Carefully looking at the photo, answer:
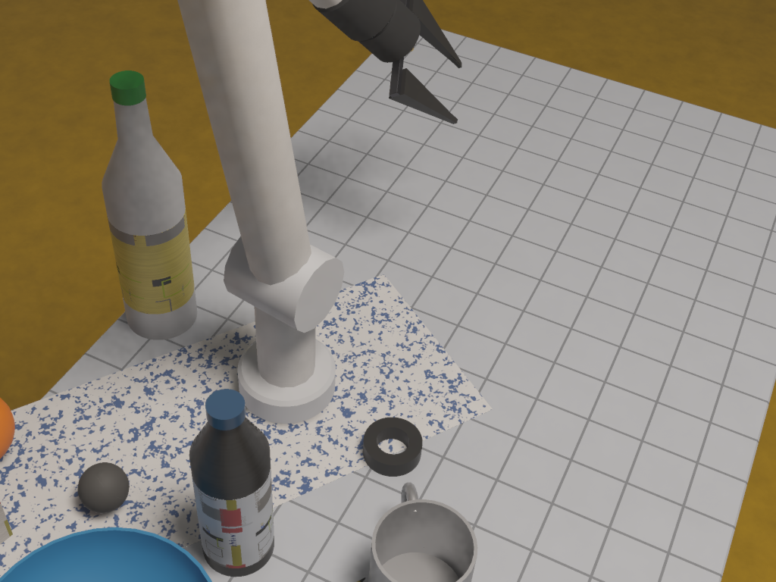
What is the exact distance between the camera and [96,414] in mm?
1000

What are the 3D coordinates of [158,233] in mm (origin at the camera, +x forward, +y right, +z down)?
(972, -222, -55)

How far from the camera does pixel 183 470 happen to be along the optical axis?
37.78 inches

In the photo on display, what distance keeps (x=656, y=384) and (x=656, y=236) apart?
0.24m

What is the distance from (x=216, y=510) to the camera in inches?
31.95

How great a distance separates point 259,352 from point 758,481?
114.7 centimetres

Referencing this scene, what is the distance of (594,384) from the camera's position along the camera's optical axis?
106.4cm

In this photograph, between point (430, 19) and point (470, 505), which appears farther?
point (430, 19)

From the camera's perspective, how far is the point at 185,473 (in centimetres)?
95.7

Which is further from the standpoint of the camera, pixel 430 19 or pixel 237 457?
pixel 430 19

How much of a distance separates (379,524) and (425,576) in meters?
0.09

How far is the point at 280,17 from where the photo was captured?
9.164ft

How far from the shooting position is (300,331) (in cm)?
94.3

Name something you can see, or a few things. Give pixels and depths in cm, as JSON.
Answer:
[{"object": "mug", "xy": [422, 542], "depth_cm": 89.5}]

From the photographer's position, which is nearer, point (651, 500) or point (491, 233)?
point (651, 500)

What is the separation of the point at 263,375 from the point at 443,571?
261mm

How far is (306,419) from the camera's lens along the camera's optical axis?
1004 mm

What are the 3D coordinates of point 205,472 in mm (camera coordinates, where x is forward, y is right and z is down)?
(784, -142, 142)
